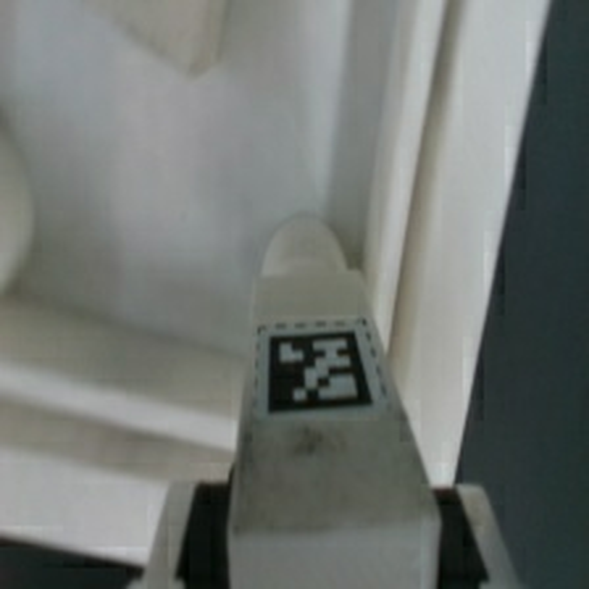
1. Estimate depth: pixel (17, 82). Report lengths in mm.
138 mm
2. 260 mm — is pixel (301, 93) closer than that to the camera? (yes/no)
yes
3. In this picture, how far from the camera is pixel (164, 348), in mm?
151 mm
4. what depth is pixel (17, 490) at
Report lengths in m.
0.138 m
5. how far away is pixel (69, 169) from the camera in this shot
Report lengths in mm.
143 mm
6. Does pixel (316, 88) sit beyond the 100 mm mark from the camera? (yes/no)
yes
